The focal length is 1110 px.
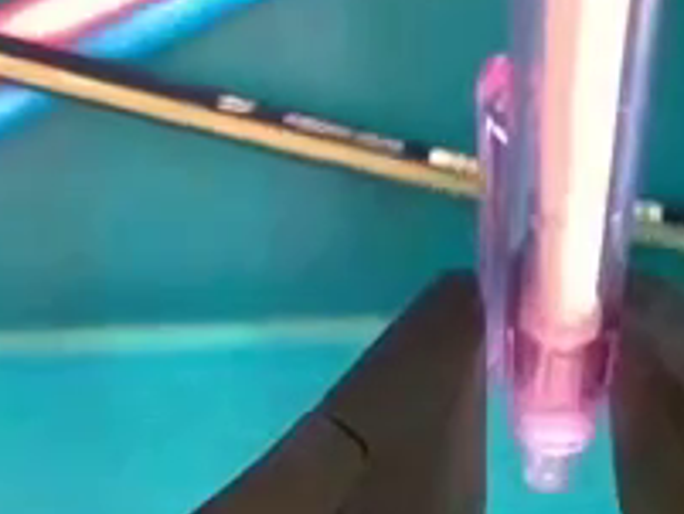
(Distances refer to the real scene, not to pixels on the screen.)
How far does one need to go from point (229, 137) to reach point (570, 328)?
3.79 inches

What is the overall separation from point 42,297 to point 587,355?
11.7 cm

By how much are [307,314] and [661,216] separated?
0.06 meters

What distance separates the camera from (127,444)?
0.644 ft

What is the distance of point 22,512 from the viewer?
0.20 metres

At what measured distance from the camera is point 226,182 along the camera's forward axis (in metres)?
0.18

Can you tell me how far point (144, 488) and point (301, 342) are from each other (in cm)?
3.7

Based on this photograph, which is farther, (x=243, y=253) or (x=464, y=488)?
(x=243, y=253)

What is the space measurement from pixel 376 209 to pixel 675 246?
0.05m

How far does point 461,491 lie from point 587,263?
0.99 inches

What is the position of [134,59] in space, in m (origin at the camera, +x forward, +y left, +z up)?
(0.176, 0.033, 0.032)

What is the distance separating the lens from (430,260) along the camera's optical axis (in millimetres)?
186

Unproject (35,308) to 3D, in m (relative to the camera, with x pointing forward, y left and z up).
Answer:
(0.189, 0.050, -0.008)

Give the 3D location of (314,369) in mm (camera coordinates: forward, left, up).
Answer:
(192, 4, -19)

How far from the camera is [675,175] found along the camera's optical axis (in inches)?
7.05

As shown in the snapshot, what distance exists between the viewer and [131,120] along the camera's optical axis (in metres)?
0.18

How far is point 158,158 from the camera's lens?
181mm

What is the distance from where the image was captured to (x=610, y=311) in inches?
3.66

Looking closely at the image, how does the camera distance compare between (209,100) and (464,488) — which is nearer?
(464,488)

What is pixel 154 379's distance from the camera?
0.19m
